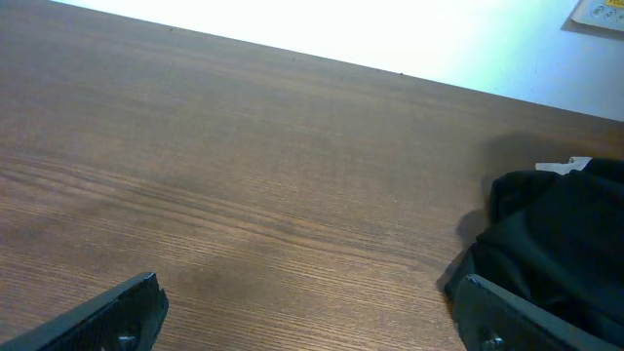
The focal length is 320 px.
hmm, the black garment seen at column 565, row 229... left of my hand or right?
Right, no doubt.
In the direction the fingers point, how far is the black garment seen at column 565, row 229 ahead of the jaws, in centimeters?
14.2 centimeters from the fingertips.
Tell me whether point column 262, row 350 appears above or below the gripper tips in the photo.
In the photo, point column 262, row 350 is below the gripper tips.
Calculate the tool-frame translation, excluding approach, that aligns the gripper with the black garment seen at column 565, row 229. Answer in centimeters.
You'd move 20.6 centimeters right and 7.5 centimeters down.
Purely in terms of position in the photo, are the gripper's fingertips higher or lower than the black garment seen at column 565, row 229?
In the photo, the gripper's fingertips appear lower than the black garment seen at column 565, row 229.
